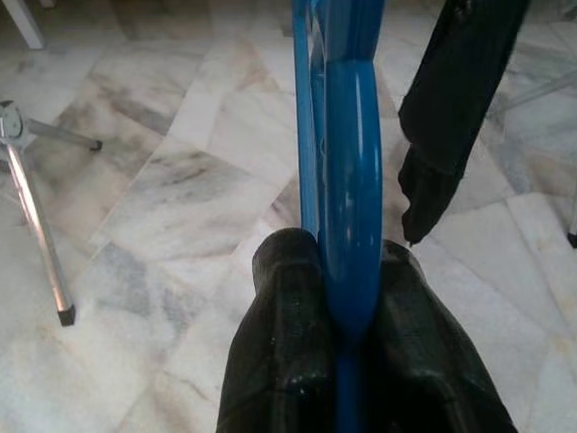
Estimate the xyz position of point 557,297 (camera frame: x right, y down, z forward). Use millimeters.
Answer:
(568, 171, 846)

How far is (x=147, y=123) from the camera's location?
1.083 m

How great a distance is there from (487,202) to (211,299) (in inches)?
26.93

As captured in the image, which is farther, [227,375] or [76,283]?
[76,283]

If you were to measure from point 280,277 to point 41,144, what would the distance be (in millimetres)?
1163

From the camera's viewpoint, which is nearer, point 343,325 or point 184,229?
point 343,325

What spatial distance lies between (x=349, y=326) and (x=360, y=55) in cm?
4.3

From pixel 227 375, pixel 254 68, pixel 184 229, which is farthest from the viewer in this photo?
pixel 254 68

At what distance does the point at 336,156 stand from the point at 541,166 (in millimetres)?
1182

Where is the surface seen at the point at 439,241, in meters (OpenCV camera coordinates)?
(0.338, 0.056, 0.908)

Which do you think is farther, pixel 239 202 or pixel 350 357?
pixel 239 202

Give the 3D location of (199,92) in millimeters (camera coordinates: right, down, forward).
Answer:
(-256, -354, 1156)

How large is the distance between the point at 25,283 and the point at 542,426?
1.021m

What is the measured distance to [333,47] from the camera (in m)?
0.064

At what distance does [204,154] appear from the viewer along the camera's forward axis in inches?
40.54

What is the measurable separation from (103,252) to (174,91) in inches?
20.50

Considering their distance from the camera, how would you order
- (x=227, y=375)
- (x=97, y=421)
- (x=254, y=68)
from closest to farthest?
(x=227, y=375) → (x=97, y=421) → (x=254, y=68)

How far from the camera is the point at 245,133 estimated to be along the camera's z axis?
1.073m

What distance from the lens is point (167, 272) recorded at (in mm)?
853

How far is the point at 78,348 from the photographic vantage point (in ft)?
2.508

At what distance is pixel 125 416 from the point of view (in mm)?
702

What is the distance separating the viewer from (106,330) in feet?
2.572

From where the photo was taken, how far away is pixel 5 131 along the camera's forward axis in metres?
0.675
